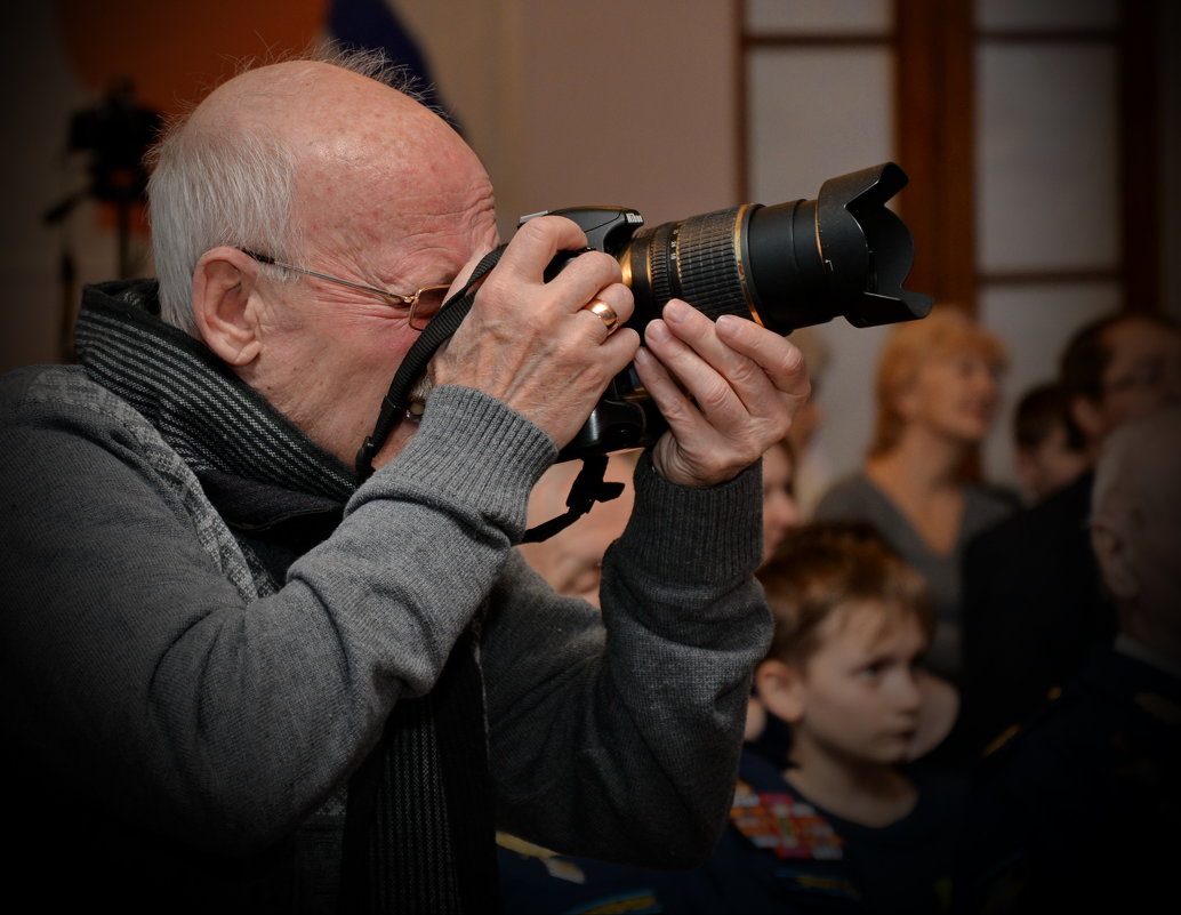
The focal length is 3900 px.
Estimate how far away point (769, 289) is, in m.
2.40
